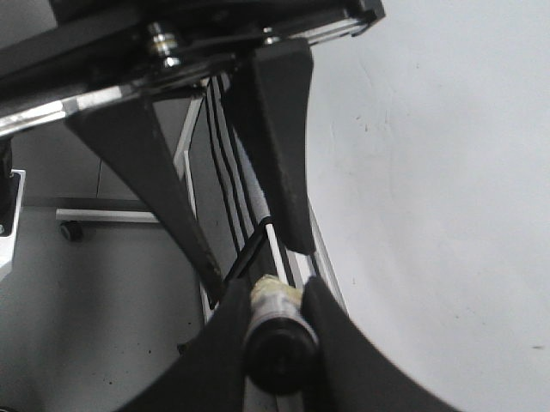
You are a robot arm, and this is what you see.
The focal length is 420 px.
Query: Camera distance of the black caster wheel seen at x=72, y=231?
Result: 1.21m
